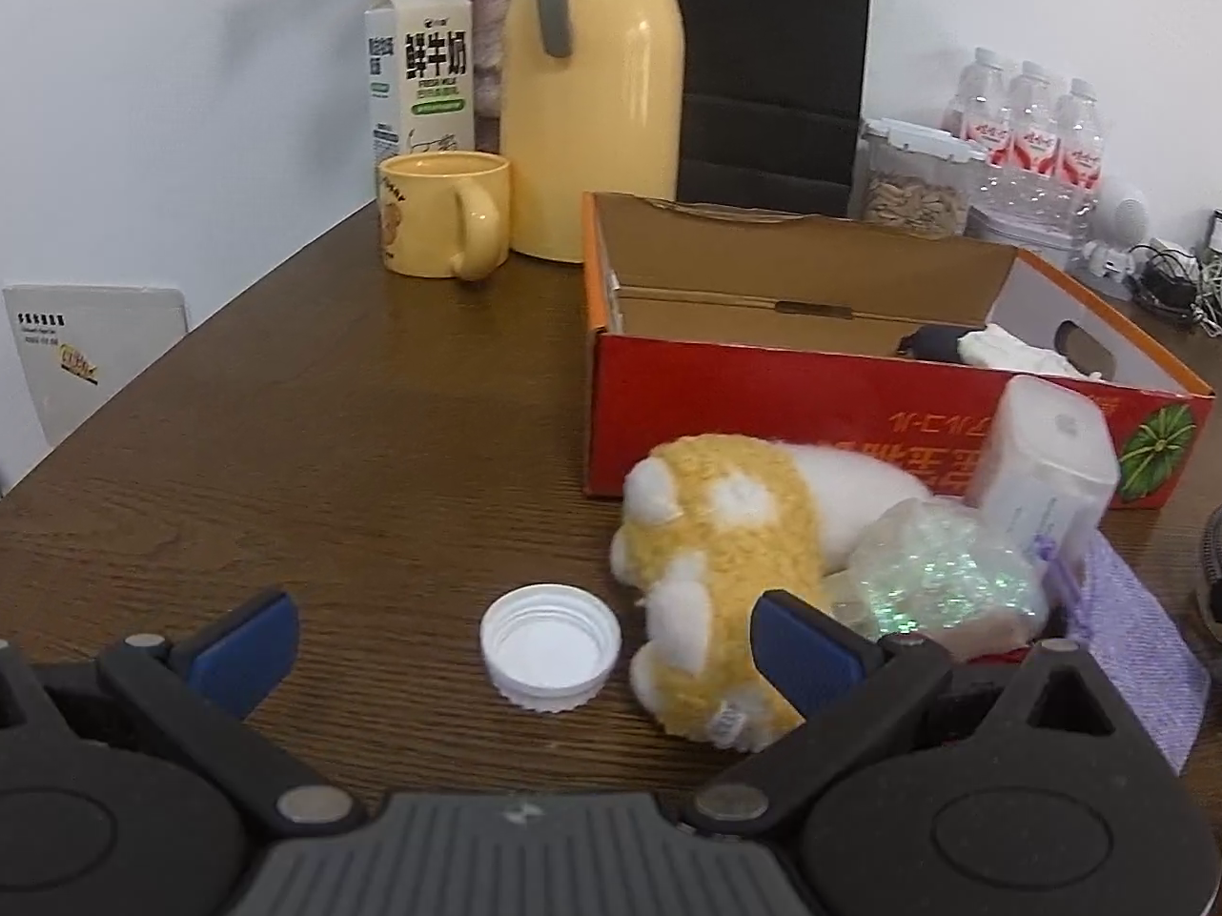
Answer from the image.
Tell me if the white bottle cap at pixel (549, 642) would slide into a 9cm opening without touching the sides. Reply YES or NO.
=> YES
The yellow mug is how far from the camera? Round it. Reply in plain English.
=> In this image, the depth of the yellow mug is roughly 46cm.
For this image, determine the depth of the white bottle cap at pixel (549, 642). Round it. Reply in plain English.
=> The photo places the white bottle cap at pixel (549, 642) at a depth of 20cm.
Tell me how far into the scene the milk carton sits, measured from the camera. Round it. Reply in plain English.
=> The depth of the milk carton is 51cm.
